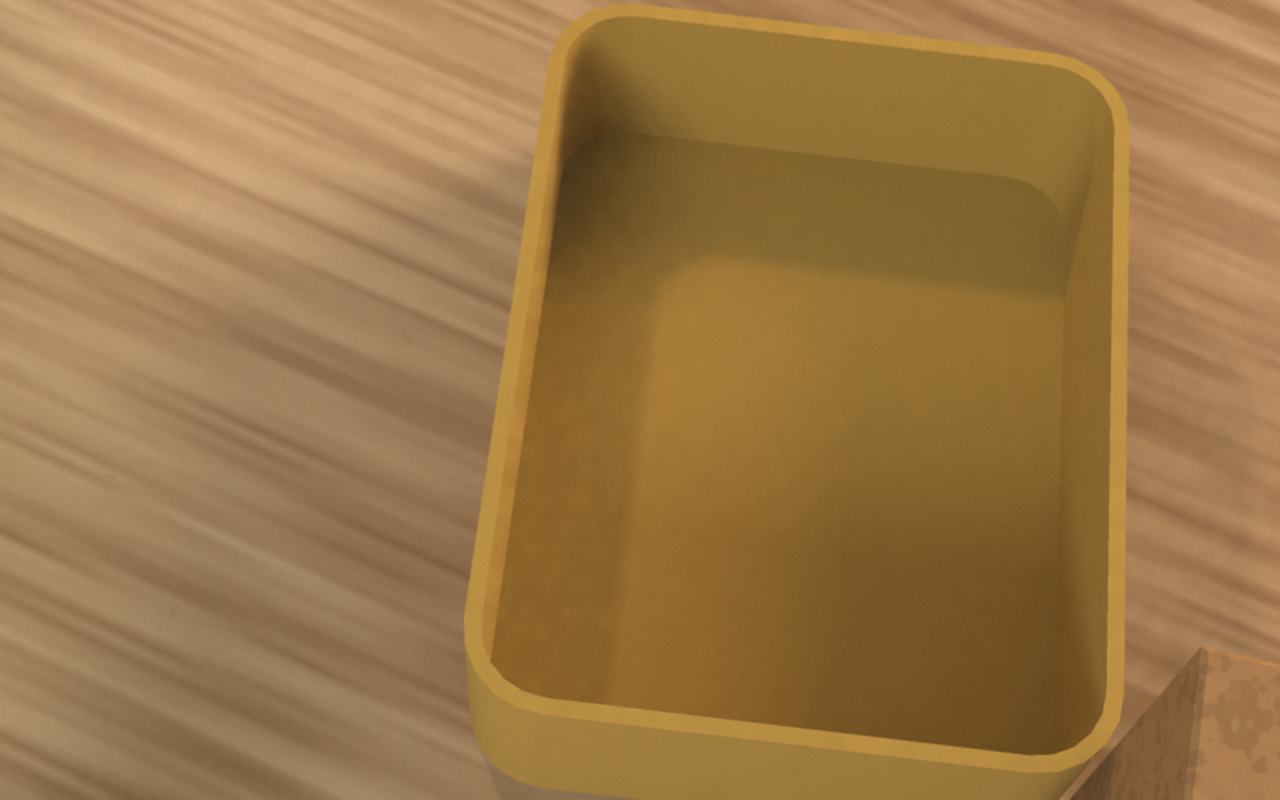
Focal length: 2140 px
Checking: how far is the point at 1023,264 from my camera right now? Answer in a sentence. The depth of the point at 1023,264 is 14.1 inches.
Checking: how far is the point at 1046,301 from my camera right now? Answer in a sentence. The depth of the point at 1046,301 is 13.9 inches.
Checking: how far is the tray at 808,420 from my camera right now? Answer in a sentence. The depth of the tray at 808,420 is 13.5 inches.
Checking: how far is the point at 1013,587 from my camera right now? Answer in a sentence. The depth of the point at 1013,587 is 13.1 inches.
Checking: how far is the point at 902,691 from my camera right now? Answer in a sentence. The depth of the point at 902,691 is 12.7 inches.
